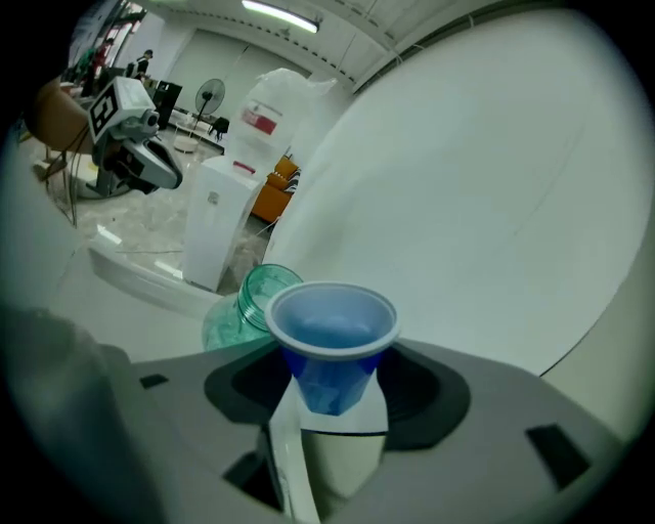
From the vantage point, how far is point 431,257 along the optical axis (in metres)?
0.150

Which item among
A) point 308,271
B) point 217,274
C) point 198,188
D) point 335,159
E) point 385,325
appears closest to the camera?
point 385,325

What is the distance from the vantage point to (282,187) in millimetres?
1769

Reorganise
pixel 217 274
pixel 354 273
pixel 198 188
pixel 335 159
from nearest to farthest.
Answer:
pixel 354 273
pixel 198 188
pixel 335 159
pixel 217 274

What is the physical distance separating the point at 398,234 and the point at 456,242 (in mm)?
80

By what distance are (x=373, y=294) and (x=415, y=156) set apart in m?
0.285

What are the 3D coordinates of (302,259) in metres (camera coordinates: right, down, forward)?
(-0.088, 0.001, 0.481)

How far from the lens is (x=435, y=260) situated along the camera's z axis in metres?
0.145

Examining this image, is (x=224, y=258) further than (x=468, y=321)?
Yes

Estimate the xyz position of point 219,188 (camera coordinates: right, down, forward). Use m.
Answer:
(-0.504, -0.320, 0.580)

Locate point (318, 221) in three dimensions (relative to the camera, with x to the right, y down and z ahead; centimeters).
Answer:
(-3.9, -12.5, 50.3)

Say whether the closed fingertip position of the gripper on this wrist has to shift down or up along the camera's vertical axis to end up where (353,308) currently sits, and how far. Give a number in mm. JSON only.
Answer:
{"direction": "up", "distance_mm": 21}

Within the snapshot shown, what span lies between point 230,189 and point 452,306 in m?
0.818

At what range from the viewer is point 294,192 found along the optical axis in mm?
1700

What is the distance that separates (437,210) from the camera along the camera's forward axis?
0.163m

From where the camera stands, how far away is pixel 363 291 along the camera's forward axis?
0.313ft

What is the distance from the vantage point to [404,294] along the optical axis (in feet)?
0.526

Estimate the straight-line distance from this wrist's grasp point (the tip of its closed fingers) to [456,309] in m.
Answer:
0.117

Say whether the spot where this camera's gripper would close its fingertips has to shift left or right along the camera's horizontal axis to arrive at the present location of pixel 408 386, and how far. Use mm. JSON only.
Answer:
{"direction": "right", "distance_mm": 46}

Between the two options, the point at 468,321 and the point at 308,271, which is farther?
the point at 308,271

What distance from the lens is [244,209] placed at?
67.5cm

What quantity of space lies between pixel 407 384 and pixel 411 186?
251mm

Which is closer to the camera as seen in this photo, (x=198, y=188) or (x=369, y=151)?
(x=369, y=151)

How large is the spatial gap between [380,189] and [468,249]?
0.692 ft

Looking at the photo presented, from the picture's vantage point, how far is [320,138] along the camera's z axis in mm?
2901

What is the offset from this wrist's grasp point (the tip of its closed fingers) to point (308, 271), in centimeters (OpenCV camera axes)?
(-5.0, -2.0, 29.3)

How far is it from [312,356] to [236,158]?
2.654ft
